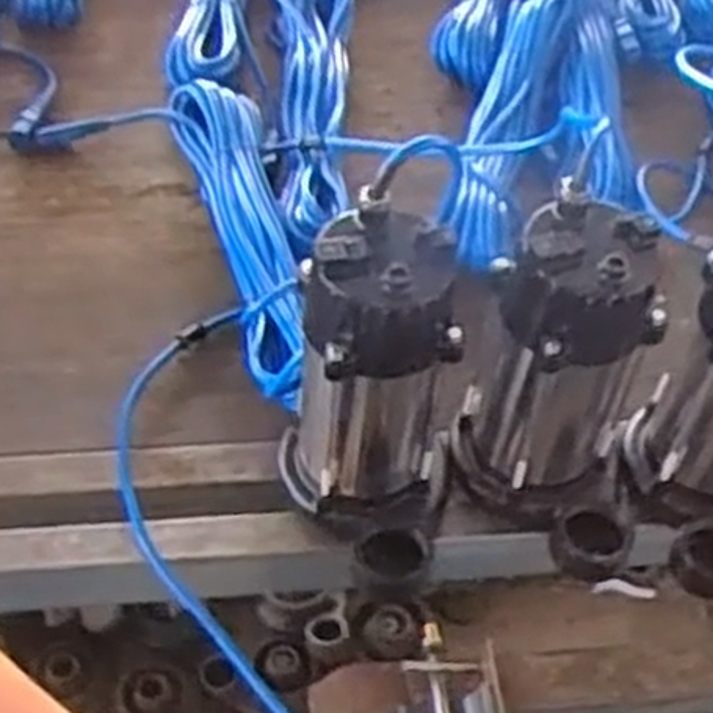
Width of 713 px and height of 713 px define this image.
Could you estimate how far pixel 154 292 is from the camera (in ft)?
3.232

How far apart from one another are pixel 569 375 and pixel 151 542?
0.314m

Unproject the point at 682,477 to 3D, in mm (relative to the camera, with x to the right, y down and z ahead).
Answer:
(228, 85, 840)

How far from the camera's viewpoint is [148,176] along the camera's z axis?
3.445ft

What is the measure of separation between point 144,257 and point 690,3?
600mm

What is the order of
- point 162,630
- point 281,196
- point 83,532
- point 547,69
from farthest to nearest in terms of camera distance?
point 162,630
point 547,69
point 281,196
point 83,532

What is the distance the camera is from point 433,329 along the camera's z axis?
2.282 feet

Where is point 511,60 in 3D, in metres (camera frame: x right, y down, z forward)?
(0.140, -0.266, 1.114)

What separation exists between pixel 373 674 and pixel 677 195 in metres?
0.549

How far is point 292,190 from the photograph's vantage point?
1.017 meters

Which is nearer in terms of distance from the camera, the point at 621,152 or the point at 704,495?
the point at 704,495

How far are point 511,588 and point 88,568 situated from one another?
38.77 inches

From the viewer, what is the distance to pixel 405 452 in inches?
33.82

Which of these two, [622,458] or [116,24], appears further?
[116,24]

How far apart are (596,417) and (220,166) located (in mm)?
395

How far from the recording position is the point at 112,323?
0.962 metres

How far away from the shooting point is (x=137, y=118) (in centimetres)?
105.9

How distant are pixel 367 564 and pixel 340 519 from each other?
3.9 centimetres

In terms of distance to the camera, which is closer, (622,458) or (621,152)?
(622,458)

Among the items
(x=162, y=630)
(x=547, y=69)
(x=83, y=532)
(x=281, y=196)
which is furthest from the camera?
(x=162, y=630)

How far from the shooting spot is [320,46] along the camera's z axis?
112.1 cm

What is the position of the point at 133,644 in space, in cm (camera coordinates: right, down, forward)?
(-29.5, 38.2, 156.2)

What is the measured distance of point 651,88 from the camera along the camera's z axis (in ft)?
3.794
